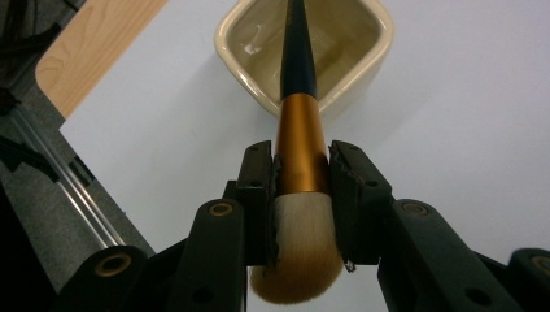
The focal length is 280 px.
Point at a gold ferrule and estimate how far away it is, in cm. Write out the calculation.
Location: (300, 150)
Edges: (276, 145), (323, 143)
Size in pixels = sqrt((323 - 276)**2 + (145 - 143)**2) = 47 px
Real size ~ 1.7 cm
Distance = focal length * real size / size in pixels = 280 * 1.7 / 47 = 10.1 cm
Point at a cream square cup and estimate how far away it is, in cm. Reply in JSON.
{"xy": [247, 31], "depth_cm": 18.5}
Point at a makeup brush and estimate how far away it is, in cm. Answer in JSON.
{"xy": [289, 282], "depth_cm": 8.1}
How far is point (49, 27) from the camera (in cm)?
106.6
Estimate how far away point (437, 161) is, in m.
0.240
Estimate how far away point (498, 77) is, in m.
0.229
